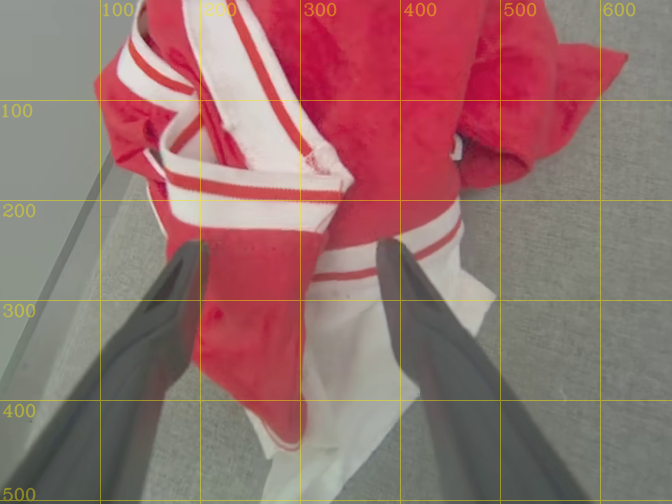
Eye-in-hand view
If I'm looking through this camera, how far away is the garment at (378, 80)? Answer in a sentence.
The estimated depth of the garment at (378, 80) from the camera is 0.126 m.

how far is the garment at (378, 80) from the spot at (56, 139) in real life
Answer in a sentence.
Between the spot at (56, 139) and the garment at (378, 80), the distance is 0.466 m.

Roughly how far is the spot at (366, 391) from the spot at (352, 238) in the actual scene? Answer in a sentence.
The distance separating the spot at (366, 391) and the spot at (352, 238) is roughly 0.059 m.

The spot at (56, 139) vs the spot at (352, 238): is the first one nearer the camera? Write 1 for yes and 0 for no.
0

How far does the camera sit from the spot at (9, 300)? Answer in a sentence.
The photo places the spot at (9, 300) at a depth of 0.459 m.

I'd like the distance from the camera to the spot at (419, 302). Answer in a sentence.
The spot at (419, 302) sits 0.083 m from the camera.

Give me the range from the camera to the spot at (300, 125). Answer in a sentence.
From where the picture was taken, the spot at (300, 125) is about 0.121 m away.

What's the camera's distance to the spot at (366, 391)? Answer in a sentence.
Relative to the camera, the spot at (366, 391) sits at a depth of 0.158 m.

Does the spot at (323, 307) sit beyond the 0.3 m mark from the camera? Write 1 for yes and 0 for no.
0

